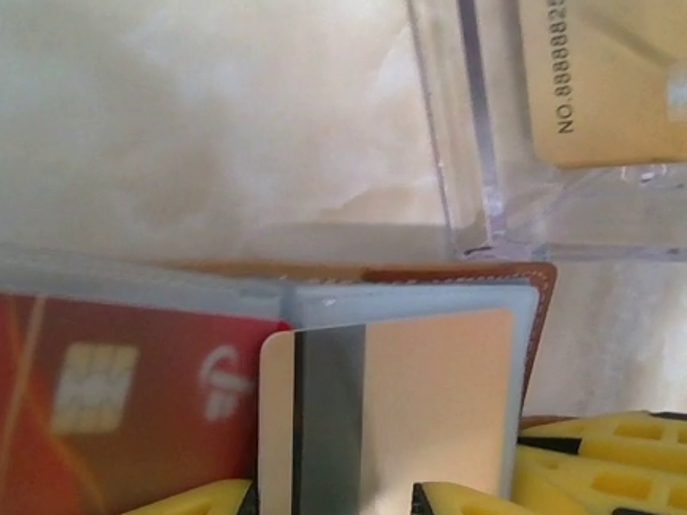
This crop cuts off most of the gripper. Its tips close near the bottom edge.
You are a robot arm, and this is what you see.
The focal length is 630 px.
Needed: the hand-frame displacement taking the fingertips to the red credit card. (Unit: cm) Answer in JSON. Use signs: + is left and up and forward.

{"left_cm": 3.6, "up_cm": 3.0, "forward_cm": -1.6}

